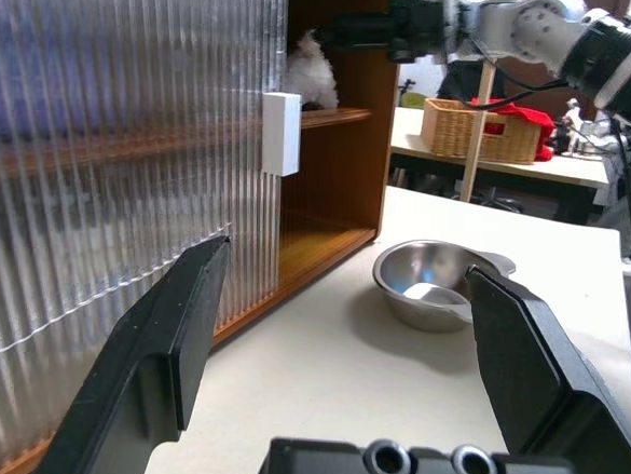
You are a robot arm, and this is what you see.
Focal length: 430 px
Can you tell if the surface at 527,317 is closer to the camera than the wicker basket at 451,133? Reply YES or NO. YES.
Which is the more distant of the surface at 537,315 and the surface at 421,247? The surface at 421,247.
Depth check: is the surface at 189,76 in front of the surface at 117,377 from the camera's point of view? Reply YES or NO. NO.
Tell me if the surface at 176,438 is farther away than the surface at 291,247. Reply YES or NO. NO.
